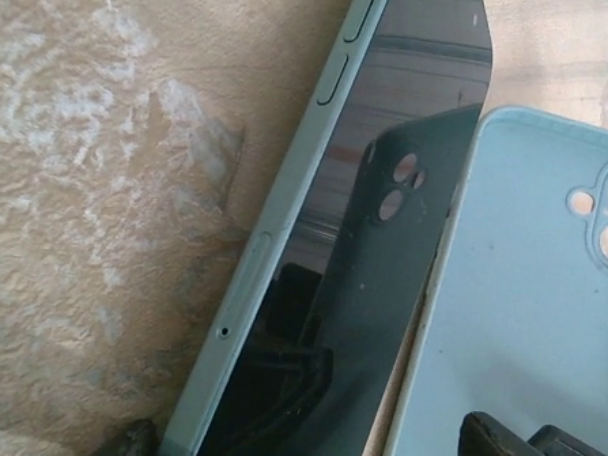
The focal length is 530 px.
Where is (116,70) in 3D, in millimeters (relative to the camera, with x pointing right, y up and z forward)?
(-30, 25, 85)

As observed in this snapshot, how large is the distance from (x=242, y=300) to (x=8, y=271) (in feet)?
0.121

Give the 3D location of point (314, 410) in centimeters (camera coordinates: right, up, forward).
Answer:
(0.2, -3.8, 11.0)

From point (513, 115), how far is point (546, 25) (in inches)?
2.80

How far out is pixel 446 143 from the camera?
0.479ft

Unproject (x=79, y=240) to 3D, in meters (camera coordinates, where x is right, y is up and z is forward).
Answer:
(-0.035, -0.002, 0.082)

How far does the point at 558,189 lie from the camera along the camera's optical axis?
19.0cm

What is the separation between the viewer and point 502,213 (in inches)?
7.31

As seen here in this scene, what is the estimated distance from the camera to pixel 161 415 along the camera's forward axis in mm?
97

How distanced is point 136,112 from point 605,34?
0.314 m

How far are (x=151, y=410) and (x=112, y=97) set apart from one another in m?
0.055

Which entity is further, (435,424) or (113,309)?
(435,424)

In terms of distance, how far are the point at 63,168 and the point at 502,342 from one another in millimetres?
150

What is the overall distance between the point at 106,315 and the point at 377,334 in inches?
2.61

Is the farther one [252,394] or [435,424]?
[435,424]

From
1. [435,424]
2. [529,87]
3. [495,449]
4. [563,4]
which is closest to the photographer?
[495,449]

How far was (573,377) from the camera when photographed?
0.582 feet

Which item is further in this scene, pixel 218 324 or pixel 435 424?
pixel 435 424

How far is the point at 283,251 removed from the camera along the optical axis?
0.098 meters

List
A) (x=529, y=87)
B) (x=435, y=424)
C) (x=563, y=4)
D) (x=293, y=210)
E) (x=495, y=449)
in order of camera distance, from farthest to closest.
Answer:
(x=563, y=4) > (x=529, y=87) > (x=435, y=424) > (x=293, y=210) > (x=495, y=449)

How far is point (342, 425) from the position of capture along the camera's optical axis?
0.395ft

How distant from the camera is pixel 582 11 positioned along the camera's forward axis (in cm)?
27.2

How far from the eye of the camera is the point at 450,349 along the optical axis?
17.4 centimetres
